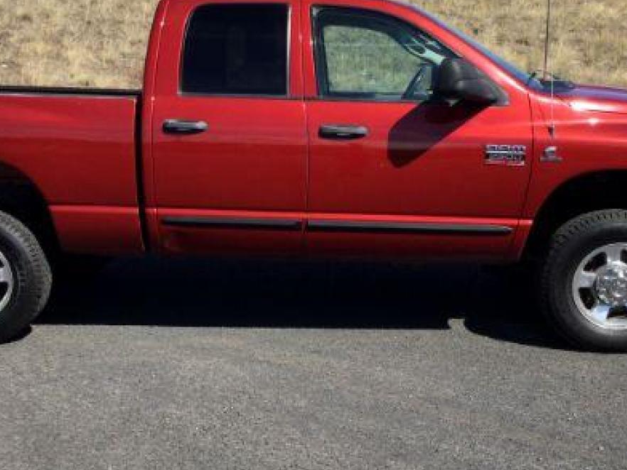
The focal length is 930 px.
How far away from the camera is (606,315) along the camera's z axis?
17.5 feet

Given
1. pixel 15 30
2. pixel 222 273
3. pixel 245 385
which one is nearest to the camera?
pixel 245 385

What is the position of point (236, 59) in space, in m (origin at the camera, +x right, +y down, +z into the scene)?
(-0.44, -1.01, 5.29)

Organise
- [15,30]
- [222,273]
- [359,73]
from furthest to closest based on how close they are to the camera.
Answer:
[15,30] > [222,273] > [359,73]

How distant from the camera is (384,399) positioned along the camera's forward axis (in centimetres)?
455

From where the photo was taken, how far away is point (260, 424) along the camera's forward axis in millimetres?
4210

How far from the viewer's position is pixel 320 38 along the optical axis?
5.33 m

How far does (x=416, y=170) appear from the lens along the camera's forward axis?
5.15m

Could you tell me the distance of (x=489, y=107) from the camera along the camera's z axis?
5.15 meters

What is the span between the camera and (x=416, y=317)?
5.97 meters

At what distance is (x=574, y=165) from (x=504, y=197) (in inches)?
16.3

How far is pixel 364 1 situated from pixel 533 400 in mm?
2435

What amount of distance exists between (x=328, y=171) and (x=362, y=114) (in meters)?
0.36

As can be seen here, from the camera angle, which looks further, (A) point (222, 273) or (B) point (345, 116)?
(A) point (222, 273)

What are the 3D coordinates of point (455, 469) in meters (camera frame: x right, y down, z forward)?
(0.57, 0.95, 3.80)

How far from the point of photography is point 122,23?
25.1 m

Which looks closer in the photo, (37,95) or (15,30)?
(37,95)

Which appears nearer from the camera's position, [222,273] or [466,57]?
[466,57]

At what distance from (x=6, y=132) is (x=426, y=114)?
7.73ft

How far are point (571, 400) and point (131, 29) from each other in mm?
22000

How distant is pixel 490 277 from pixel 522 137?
2.15 metres

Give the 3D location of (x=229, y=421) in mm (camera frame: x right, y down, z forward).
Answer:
(-383, 854, 4239)

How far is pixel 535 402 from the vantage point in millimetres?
4564
